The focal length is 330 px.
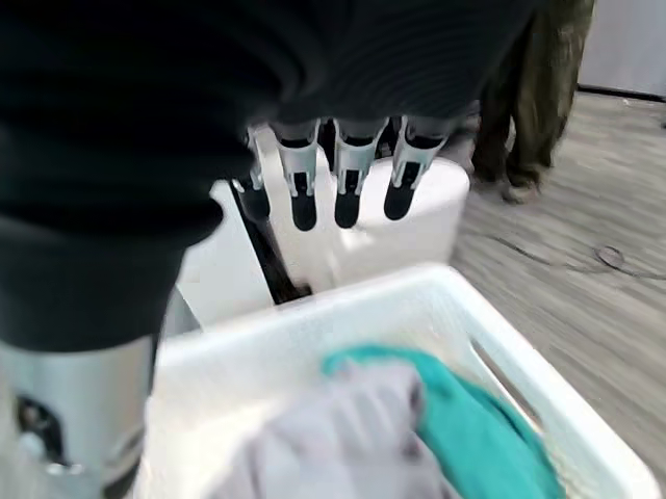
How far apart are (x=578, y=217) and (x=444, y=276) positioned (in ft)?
3.31

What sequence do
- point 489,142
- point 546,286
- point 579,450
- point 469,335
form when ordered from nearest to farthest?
point 579,450 < point 469,335 < point 546,286 < point 489,142

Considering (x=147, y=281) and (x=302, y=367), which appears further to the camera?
(x=302, y=367)

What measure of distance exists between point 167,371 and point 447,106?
13.72 inches

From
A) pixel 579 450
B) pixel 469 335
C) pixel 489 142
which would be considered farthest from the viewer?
pixel 489 142

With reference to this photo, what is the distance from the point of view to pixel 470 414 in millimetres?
280

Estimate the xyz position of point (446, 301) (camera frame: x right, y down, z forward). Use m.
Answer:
(0.136, 0.034, 0.341)

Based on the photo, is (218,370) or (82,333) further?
(218,370)

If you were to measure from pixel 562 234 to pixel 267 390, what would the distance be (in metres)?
1.06

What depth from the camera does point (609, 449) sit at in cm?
21.4

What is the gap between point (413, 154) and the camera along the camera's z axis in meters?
0.14

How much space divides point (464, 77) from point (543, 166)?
4.462 feet

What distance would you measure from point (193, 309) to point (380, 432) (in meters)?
0.23

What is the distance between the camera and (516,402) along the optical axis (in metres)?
0.28

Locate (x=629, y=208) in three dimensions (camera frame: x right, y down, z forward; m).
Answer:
(0.993, -0.195, 1.030)

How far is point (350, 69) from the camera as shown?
0.217 ft

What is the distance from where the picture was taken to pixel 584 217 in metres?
1.04

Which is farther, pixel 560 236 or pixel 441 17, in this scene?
pixel 560 236

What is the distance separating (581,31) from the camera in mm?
902

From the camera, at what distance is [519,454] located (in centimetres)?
25.5

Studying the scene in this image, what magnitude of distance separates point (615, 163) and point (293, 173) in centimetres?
158.0

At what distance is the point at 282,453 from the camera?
0.876ft

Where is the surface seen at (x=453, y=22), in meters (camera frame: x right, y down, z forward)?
(0.026, -0.046, 0.061)
